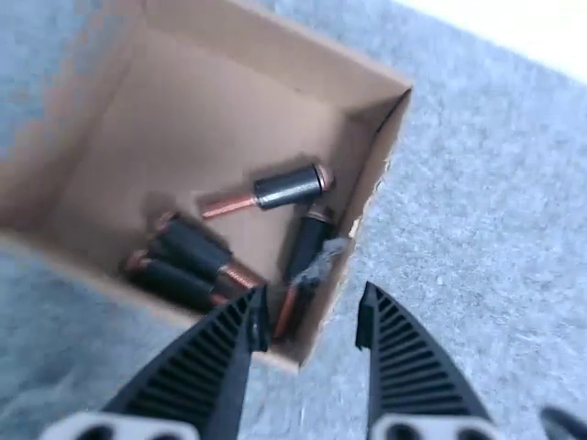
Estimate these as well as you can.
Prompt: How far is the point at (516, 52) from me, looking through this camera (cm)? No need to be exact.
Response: 28cm

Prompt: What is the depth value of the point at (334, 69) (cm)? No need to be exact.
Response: 22cm

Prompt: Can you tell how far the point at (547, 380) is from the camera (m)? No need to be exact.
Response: 0.24m

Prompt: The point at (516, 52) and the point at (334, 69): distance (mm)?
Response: 147mm

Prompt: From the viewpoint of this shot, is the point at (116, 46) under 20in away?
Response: yes

